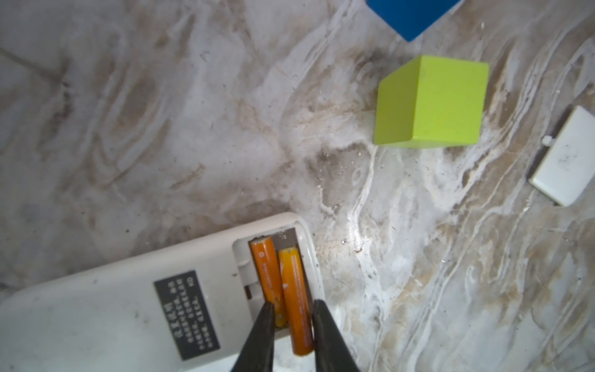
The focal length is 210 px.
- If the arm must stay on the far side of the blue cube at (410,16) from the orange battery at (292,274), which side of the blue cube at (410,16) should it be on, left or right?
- right
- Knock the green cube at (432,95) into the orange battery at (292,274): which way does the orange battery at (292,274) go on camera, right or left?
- left
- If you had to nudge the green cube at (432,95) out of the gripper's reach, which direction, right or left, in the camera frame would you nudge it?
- right
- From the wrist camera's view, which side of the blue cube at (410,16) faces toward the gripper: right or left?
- left
